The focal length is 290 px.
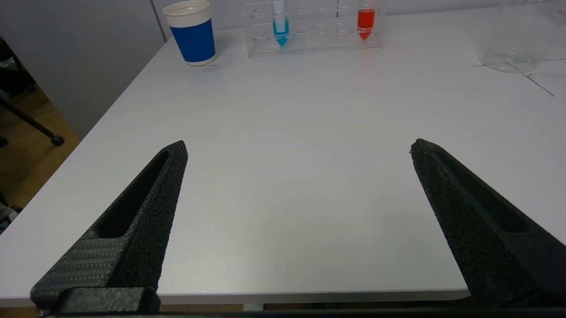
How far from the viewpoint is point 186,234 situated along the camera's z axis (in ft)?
0.82

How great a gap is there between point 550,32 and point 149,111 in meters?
0.55

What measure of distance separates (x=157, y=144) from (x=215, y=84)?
151mm

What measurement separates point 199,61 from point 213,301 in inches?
16.60

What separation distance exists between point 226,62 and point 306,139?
261 millimetres

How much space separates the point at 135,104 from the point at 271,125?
0.22 meters

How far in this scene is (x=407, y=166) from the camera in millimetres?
283

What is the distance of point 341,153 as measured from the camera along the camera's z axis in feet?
1.01

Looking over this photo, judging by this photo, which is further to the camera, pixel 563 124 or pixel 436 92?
pixel 436 92

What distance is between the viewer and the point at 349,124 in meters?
0.34

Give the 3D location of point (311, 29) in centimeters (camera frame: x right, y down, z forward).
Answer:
(5.6, -22.8, 50.7)

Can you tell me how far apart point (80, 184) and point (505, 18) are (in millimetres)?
581

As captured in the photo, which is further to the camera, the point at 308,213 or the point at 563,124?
the point at 563,124

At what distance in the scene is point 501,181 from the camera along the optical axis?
0.848ft

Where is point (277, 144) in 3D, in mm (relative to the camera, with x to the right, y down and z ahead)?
(-3, -15, 329)

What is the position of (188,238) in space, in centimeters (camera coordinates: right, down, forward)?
(-8.0, 7.1, 24.8)

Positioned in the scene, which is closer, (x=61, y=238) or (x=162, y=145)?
(x=61, y=238)

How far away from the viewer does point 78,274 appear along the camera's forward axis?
0.06 meters

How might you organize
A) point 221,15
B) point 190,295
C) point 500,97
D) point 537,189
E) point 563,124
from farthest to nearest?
point 221,15 → point 500,97 → point 563,124 → point 537,189 → point 190,295

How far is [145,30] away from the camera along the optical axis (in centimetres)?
73.0

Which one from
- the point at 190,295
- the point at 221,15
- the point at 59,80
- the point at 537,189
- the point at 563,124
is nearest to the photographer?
the point at 190,295

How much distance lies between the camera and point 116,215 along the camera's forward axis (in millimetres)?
80

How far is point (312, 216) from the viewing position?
25.1 cm
